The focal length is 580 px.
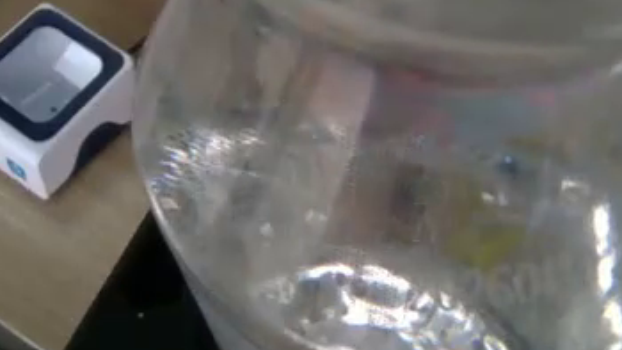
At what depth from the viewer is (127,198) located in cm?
45.1

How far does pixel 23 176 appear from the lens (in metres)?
0.42

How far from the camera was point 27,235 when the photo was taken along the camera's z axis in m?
0.43

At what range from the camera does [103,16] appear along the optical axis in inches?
21.04

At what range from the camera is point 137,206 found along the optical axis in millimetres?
450

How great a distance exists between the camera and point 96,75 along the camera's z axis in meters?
0.42

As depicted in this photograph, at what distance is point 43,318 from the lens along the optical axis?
1.318 feet

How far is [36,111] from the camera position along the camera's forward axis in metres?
0.41

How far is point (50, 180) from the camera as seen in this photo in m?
0.42
